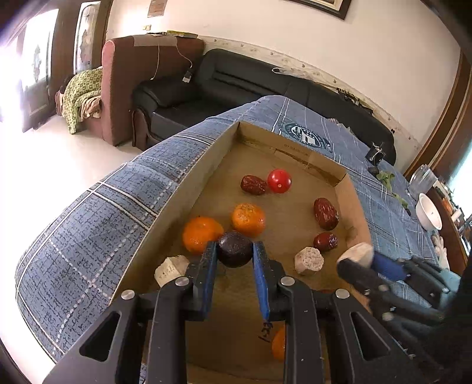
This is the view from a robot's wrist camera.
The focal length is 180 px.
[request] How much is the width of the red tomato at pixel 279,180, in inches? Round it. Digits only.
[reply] 1
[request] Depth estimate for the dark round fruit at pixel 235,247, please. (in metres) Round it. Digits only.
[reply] 0.11
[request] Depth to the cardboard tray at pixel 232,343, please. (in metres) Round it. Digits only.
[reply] 0.10
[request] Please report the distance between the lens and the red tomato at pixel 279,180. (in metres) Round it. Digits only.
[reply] 0.20
